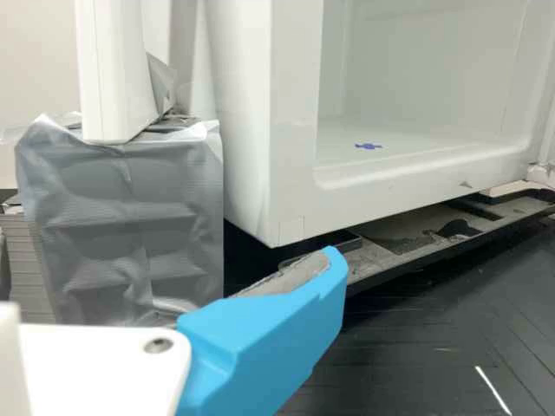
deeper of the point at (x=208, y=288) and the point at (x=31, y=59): point at (x=31, y=59)
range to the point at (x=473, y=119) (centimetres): 41.6
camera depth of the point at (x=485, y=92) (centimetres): 40.3
